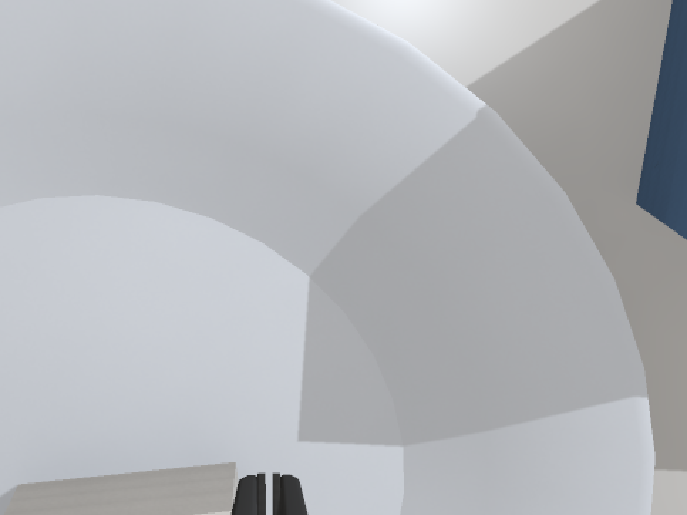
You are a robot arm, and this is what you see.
Question: please estimate depth for the plate at pixel (x=137, y=290)
A) 20.7 centimeters
B) 11.2 centimeters
Answer: A) 20.7 centimeters

Question: Can you estimate how far the spot at (x=292, y=276) is from the plate at pixel (x=137, y=290)?
A) 1.6 centimeters
B) 3.4 centimeters
Answer: B) 3.4 centimeters

Question: Find which of the spot at (x=115, y=50) and the spot at (x=305, y=383) lies farther from the camera.
A) the spot at (x=305, y=383)
B) the spot at (x=115, y=50)
Answer: A) the spot at (x=305, y=383)

Question: At what distance from the camera does the spot at (x=487, y=187) appear?
A) 38.5 centimeters
B) 19.0 centimeters
Answer: B) 19.0 centimeters

Question: How far is the spot at (x=278, y=130) from me, looking through this camera?
A) 5.7 centimeters
B) 19.0 centimeters
C) 34.8 centimeters
D) 10.4 centimeters
Answer: B) 19.0 centimeters

Question: Distance of the spot at (x=26, y=488) from the lens?
A) 6.5 centimeters
B) 21.8 centimeters
C) 11.9 centimeters
Answer: B) 21.8 centimeters

Question: Depth estimate for the spot at (x=292, y=276), please.
A) 20.9 centimeters
B) 45.1 centimeters
C) 9.7 centimeters
D) 97.4 centimeters
Answer: A) 20.9 centimeters

Question: So how far is the spot at (x=487, y=187) from the spot at (x=219, y=77)?
A) 5.6 centimeters
B) 7.9 centimeters
C) 11.1 centimeters
D) 4.0 centimeters
Answer: A) 5.6 centimeters

